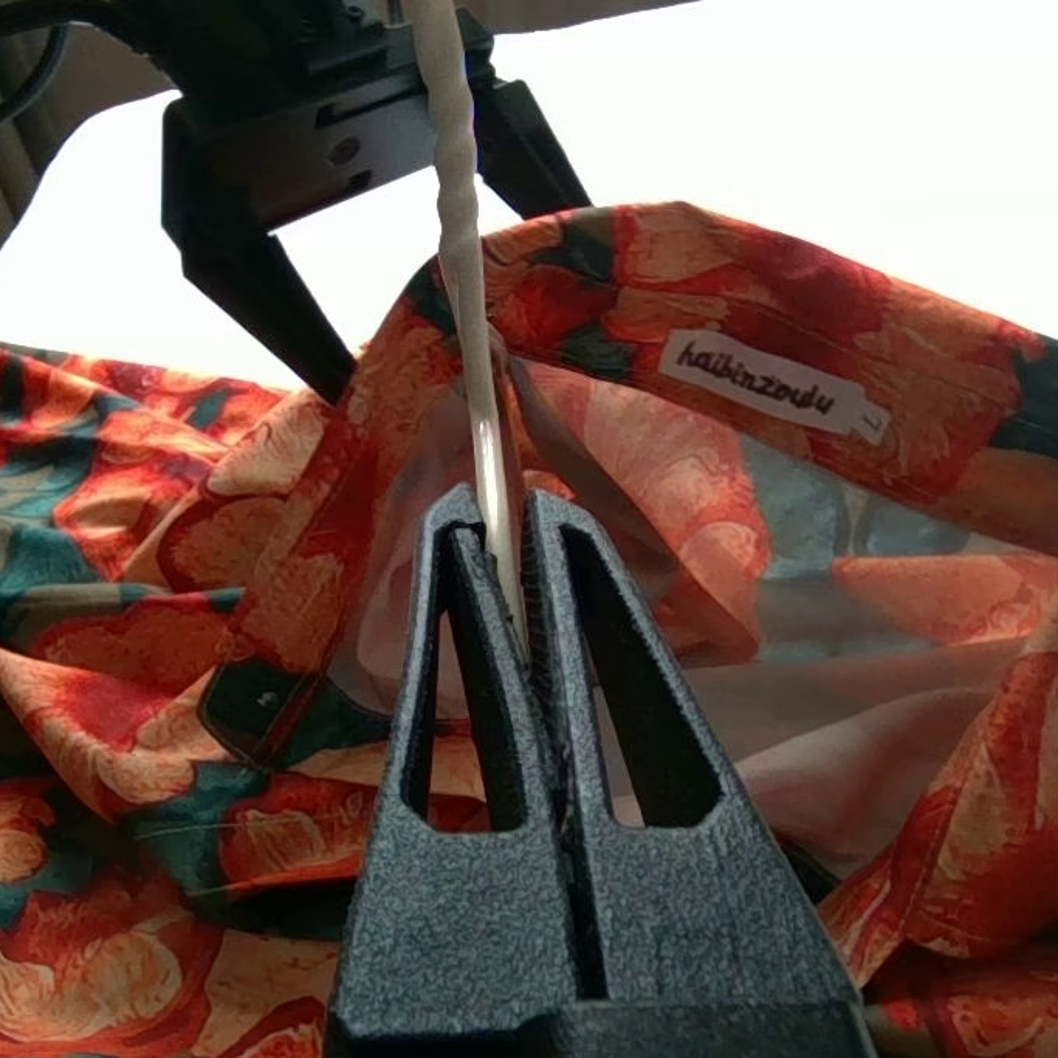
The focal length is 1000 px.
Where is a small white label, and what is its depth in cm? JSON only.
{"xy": [721, 366], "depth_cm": 22.7}
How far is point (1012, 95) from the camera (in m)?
0.577
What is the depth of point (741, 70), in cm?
66.5
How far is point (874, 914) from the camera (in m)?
0.213
